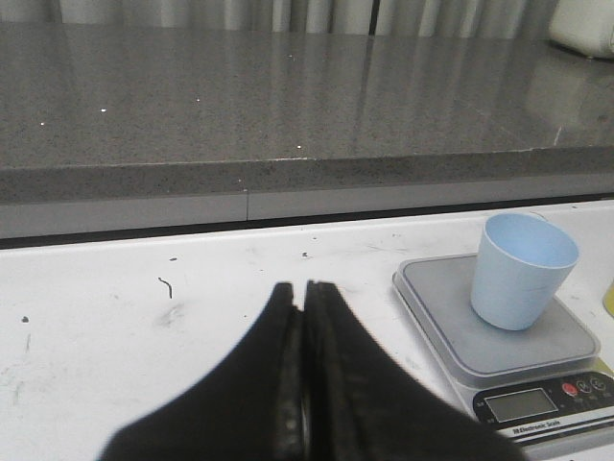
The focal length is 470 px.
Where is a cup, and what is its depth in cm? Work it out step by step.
Pixel: (523, 283)
Opposite edges: (491, 322), (542, 219)
Size in pixels = √((542 - 491)² + (322 - 219)²) = 115 px
Real size ≈ 10.1 cm
Depth = focal length × real size / size in pixels = 470 × 10.1 / 115 = 41.3 cm
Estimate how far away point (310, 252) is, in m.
0.552
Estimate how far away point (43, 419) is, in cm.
35.2
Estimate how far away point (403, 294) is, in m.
0.466
